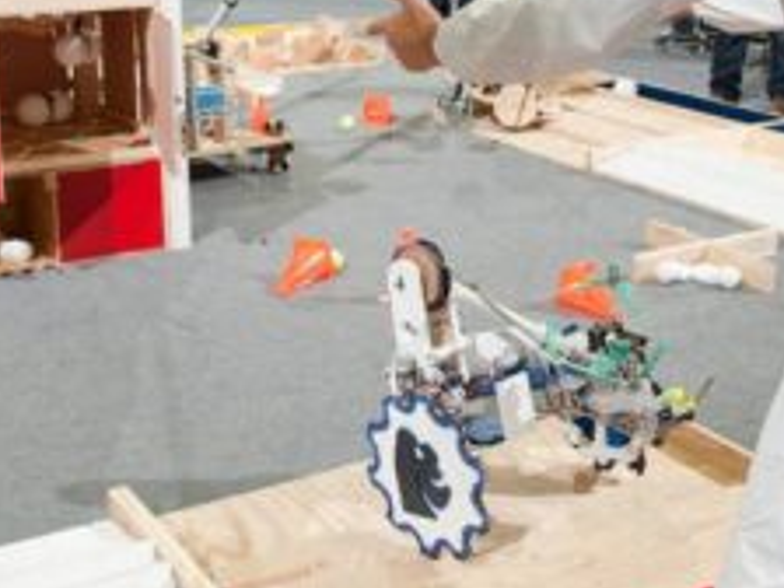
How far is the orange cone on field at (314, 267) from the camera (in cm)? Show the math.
Opposite edges: (281, 268), (343, 268)
Real span ≈ 21.8 cm
Apparent span = 343 − 281 = 62 px
Focal length ≈ 1410 px
Distance from the camera = focal length × real span / apparent span = 1410 × 21.8 / 62 = 495.8 cm
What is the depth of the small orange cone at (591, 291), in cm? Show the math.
Opposite edges: (551, 295), (620, 295)
Real span ≈ 22.6 cm
Apparent span = 620 − 551 = 69 px
Distance from the camera = focal length × real span / apparent span = 1410 × 22.6 / 69 = 461.8 cm
